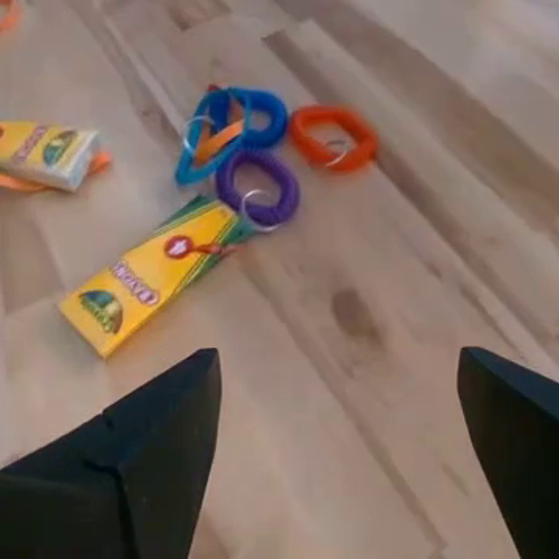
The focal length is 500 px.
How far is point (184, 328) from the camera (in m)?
0.243
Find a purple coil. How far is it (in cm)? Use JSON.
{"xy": [269, 216], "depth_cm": 26.9}
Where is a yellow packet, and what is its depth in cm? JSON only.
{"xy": [121, 297], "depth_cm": 23.9}
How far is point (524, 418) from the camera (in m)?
0.080
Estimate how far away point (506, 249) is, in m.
0.261
